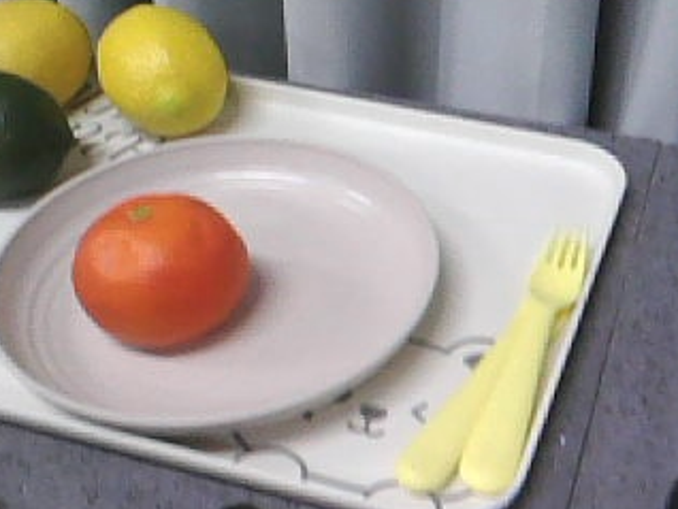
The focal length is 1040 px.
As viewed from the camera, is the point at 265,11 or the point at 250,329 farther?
the point at 265,11

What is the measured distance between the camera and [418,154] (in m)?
0.594

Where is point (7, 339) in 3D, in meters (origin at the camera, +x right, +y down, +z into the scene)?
(-0.139, 0.037, 0.466)

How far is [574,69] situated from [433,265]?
180 millimetres

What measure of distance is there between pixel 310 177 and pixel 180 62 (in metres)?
0.094

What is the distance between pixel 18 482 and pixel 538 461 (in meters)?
0.207

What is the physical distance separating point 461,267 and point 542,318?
6.1cm

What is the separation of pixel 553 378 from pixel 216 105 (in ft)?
0.885

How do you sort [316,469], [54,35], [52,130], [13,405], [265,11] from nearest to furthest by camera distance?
1. [316,469]
2. [13,405]
3. [52,130]
4. [54,35]
5. [265,11]

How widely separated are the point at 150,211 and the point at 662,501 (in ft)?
0.801

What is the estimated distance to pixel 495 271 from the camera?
0.506m

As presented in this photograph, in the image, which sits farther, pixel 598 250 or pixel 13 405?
pixel 598 250

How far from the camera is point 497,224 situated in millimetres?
535

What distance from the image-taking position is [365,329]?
1.575 feet

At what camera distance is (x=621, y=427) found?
423 mm

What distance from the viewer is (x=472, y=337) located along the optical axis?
1.539 feet

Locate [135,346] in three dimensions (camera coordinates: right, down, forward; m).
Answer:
(-0.091, 0.042, 0.486)

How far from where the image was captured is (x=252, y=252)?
533mm

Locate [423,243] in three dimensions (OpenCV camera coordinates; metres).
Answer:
(0.040, -0.005, 0.501)

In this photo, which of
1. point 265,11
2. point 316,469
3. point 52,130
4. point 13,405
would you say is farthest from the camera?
point 265,11

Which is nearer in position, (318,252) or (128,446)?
(128,446)

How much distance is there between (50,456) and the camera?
0.442 m

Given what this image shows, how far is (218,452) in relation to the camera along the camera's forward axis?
43.1 cm
